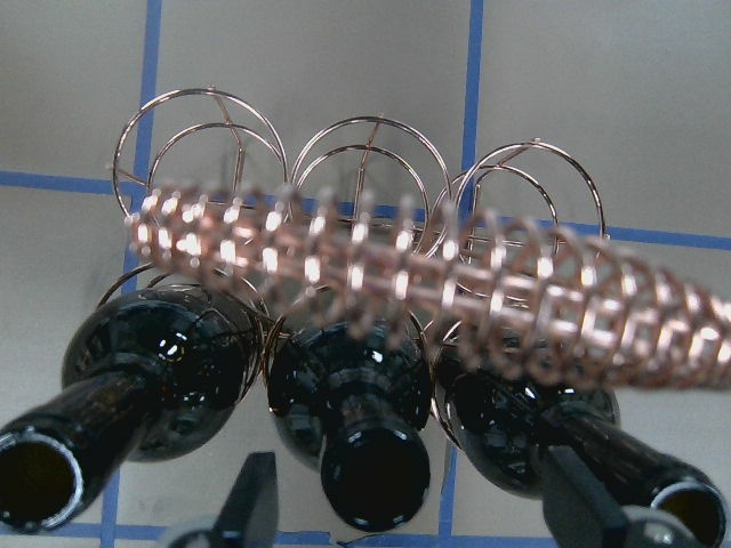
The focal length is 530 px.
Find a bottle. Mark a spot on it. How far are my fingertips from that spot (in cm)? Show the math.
Where the fingertips would meet: at (408, 469), depth ≈ 16.0 cm
Bottle: at (161, 362), depth ≈ 18.5 cm
Ahead = object depth − fingertip depth = 18.5 − 16.0 = 2.5 cm
Right of the fingertips ≈ -8.5 cm
Down from the fingertips ≈ -2.8 cm
Distance = √(ahead² + right² + down²) = √(2.5² + (-8.5)² + (-2.8)²) = 9.3 cm
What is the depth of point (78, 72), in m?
0.37
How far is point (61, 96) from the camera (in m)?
0.37
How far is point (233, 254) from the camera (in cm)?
6.6
